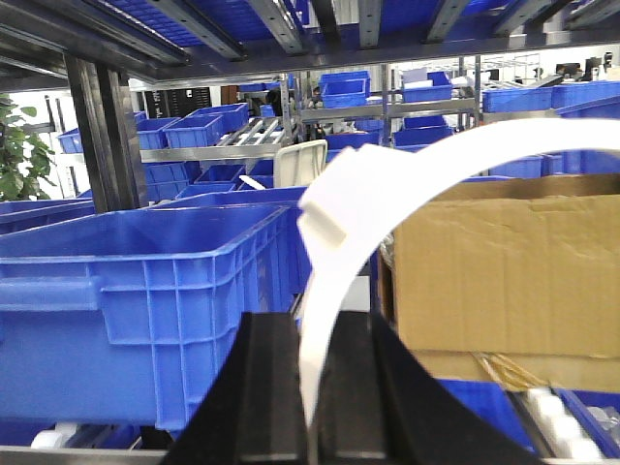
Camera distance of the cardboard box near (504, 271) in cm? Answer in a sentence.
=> The camera sees the cardboard box near (504, 271) at a depth of 46.2 cm.
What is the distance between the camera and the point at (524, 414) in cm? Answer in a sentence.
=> Seen from the camera, the point at (524, 414) lies at a depth of 48.8 cm.
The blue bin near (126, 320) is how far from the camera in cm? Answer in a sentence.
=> In this image, the depth of the blue bin near (126, 320) is roughly 41.1 cm.
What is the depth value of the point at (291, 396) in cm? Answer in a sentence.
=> The camera sees the point at (291, 396) at a depth of 8.4 cm.
